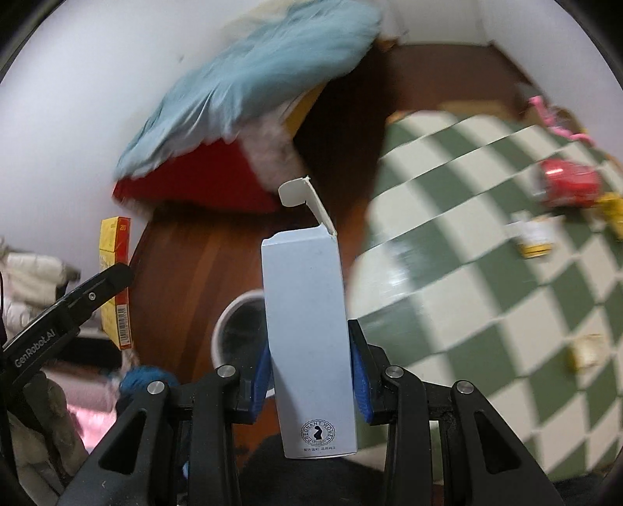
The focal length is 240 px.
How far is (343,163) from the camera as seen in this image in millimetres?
999

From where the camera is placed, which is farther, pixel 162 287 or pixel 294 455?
pixel 162 287

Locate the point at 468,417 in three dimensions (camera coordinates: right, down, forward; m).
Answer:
(0.047, 0.045, 0.049)

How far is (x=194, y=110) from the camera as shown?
1.704 feet

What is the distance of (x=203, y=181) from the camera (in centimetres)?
88.9

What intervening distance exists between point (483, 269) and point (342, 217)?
2.249 feet

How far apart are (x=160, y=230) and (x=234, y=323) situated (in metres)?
1.399

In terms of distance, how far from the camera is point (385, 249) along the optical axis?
11.27 inches

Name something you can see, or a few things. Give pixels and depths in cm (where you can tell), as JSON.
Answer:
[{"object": "red can", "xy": [569, 187]}, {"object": "small jar", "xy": [534, 238]}, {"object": "white carton", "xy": [308, 343], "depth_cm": 9.7}, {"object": "green checked cloth", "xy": [487, 273], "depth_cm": 21.8}, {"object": "white bin", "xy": [238, 327], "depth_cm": 59.5}]

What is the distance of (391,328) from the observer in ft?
0.803

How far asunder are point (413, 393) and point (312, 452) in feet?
0.198

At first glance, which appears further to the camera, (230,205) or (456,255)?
(230,205)

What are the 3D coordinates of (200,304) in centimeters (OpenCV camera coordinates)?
(-50.9, 18.7, 102.7)

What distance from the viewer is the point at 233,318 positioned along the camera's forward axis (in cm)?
57.8

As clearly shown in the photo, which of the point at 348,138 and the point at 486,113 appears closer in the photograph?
the point at 486,113

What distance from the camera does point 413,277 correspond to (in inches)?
10.11

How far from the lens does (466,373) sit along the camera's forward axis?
0.188 meters

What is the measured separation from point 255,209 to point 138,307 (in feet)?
3.620
